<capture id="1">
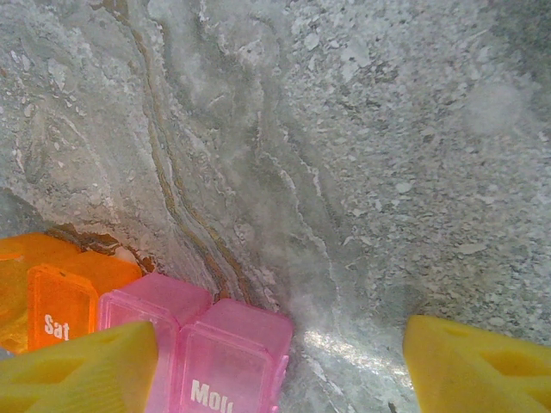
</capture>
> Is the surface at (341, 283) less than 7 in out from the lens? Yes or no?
Yes
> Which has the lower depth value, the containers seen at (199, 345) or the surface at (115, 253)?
The containers seen at (199, 345)
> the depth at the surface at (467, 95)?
Approximately 3.1 in
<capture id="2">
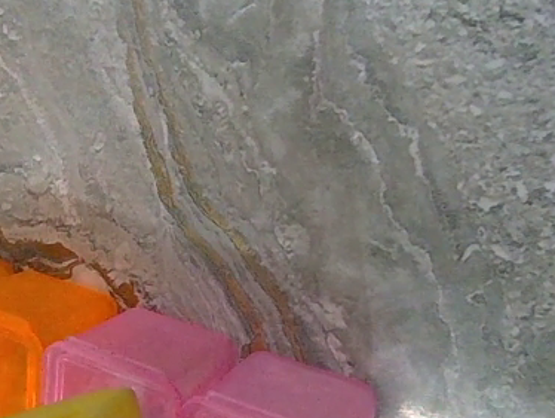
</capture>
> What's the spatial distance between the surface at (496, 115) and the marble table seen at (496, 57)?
Approximately 0.3 in
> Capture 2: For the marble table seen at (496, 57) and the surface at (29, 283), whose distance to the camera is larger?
The surface at (29, 283)
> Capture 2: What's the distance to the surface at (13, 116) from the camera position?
Approximately 5.1 in
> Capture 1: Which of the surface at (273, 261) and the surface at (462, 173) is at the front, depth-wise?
The surface at (462, 173)
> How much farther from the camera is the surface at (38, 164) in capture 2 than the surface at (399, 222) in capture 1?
1.6 in
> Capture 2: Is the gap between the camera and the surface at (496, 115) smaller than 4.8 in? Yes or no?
Yes
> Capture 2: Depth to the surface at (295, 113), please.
Approximately 4.0 in
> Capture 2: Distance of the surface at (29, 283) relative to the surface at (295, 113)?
Approximately 2.8 in
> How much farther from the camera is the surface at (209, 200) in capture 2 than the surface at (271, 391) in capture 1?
0.9 in
